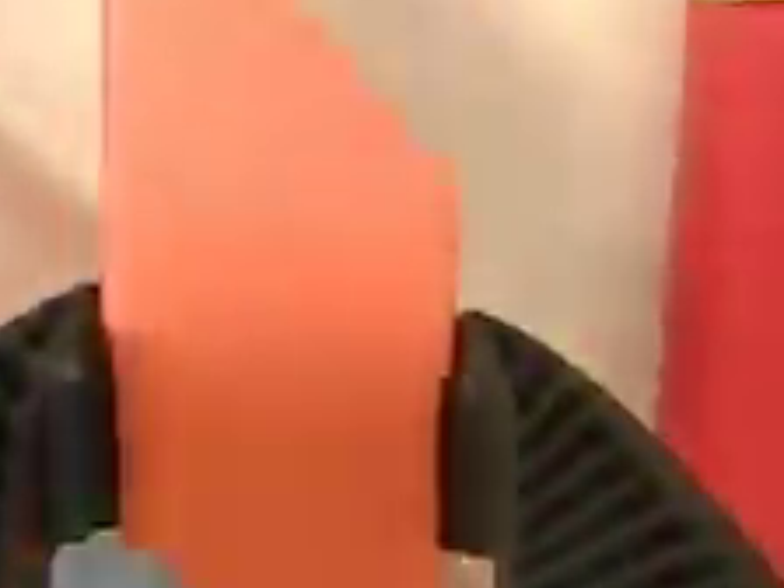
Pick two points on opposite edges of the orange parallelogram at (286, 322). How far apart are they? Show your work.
Physical span ~ 2.7 cm
Edges: (103, 322), (453, 322)
Apparent span = 453 - 103 = 350 px
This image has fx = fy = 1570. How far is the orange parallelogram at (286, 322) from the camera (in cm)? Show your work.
Depth = focal length * physical span / apparent span = 1570 * 2.7 / 350 = 12.1 cm
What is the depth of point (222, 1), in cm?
11.6
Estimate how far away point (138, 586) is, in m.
0.148
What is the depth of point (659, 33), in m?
0.140
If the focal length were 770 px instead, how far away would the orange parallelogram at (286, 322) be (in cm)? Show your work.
Depth = focal length * physical span / apparent span = 770 * 2.7 / 350 = 5.9 cm
